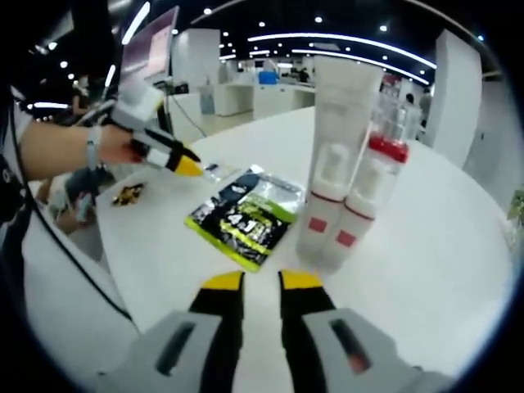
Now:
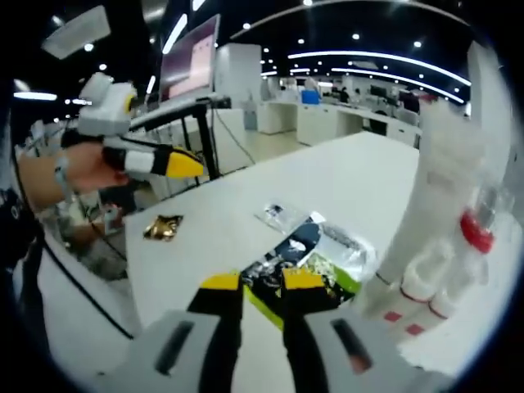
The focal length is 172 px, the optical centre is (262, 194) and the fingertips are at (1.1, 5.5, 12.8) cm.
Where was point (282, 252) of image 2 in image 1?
[226, 195]
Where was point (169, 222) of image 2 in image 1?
[132, 190]
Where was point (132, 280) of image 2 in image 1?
[104, 244]
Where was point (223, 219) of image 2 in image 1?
[177, 179]
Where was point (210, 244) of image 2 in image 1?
[166, 199]
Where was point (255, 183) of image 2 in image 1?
[204, 150]
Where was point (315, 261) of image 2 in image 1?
[253, 199]
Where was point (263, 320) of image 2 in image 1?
[209, 248]
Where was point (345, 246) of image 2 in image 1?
[281, 188]
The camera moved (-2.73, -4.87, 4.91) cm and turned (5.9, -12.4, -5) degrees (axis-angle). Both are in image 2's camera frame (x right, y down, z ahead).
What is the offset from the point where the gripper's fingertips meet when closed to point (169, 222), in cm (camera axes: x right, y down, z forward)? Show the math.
Same point in image 1: (132, 190)
Lens distortion: too large to triangulate
Estimated depth ≈ 26.1 cm
Right of the camera ≈ -15.9 cm
Down from the camera ≈ 4.7 cm
From the fingertips = (right, down, depth) - fingertips = (-15.9, 4.7, 26.1) - (1.1, 5.5, 12.8) = (-17.0, -0.8, 13.3) cm
Between the fingers? no
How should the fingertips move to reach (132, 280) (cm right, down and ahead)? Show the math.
Same point in image 1: (104, 244)
Lens distortion: too large to triangulate
Estimated depth ≈ 16.4 cm
Right of the camera ≈ -18.0 cm
Down from the camera ≈ 11.9 cm
From the fingertips = (right, down, depth) - fingertips = (-18.0, 11.9, 16.4) - (1.1, 5.5, 12.8) = (-19.1, 6.4, 3.6) cm
Between the fingers? no
